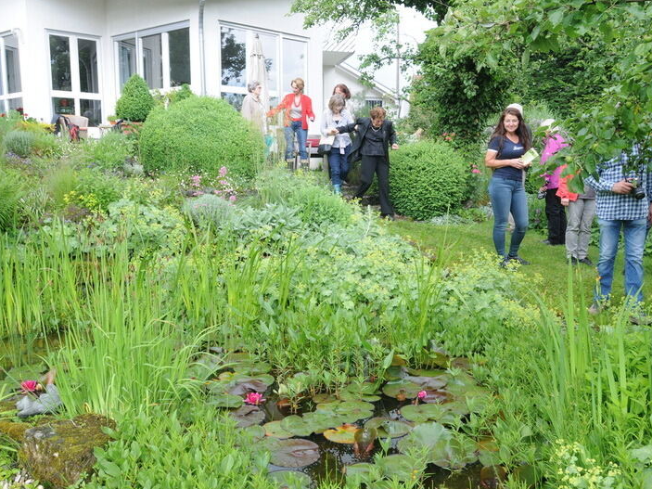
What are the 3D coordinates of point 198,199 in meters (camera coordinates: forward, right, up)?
(6.59, -1.35, 0.48)

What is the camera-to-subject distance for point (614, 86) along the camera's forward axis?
8.04 feet

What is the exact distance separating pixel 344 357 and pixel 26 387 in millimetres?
1493

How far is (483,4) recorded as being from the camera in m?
2.17

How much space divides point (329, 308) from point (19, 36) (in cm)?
1425

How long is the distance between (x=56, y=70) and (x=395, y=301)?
1423 cm

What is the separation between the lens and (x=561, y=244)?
26.6ft

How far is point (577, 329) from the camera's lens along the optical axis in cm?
276

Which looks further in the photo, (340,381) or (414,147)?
(414,147)

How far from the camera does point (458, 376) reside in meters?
3.03

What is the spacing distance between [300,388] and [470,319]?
119 cm

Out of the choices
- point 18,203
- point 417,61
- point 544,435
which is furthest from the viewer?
point 417,61

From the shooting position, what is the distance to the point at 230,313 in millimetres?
3537

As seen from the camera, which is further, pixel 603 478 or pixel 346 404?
pixel 346 404

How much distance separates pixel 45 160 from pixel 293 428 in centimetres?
750

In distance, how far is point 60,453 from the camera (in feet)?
6.87

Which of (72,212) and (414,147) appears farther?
(414,147)

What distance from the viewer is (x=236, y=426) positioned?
260cm

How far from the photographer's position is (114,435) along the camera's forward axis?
7.14ft

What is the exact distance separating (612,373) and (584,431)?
8.7 inches

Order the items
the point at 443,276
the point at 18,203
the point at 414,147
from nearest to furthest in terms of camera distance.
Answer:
the point at 443,276 → the point at 18,203 → the point at 414,147

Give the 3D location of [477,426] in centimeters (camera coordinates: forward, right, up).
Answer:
(244, 60, -72)

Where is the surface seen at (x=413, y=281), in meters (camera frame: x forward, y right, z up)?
(4.06, 0.57, -0.24)
